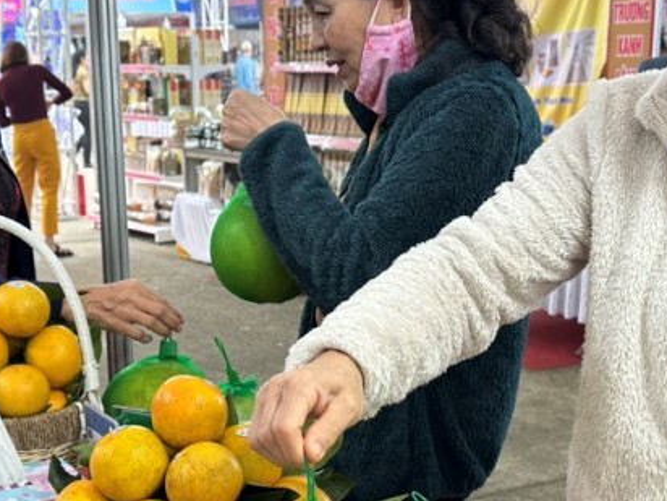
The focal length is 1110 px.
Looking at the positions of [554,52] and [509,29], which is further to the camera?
[554,52]

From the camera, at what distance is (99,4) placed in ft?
8.09

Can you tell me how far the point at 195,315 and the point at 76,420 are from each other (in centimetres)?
596

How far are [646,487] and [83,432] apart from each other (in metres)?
0.87

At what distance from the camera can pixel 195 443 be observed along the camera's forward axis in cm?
126

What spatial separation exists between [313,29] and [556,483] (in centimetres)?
317

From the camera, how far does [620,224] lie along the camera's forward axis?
1302 millimetres

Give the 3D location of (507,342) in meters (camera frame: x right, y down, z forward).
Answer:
(0.29, 0.16, 1.86)

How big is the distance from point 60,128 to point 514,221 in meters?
14.1

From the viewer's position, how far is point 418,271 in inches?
50.5

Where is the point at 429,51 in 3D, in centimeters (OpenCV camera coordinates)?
(15, -32, 190)

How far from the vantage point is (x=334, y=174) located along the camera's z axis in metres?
8.35

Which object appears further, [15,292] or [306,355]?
[15,292]

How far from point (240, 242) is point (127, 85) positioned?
37.3 feet

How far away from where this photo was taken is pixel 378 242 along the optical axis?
5.57ft

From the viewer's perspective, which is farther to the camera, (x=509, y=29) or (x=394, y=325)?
(x=509, y=29)

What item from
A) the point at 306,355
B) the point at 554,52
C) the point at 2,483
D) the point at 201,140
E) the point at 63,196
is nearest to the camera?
the point at 306,355

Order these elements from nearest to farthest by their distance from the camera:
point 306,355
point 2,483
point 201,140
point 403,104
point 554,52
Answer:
point 306,355 < point 2,483 < point 403,104 < point 554,52 < point 201,140

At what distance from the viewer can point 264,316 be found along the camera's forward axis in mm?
7586

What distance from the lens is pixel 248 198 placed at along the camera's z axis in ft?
6.36

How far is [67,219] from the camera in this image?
12.4 m

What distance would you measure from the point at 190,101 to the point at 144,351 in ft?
22.7

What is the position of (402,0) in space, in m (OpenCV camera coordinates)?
(0.11, -0.40, 1.90)
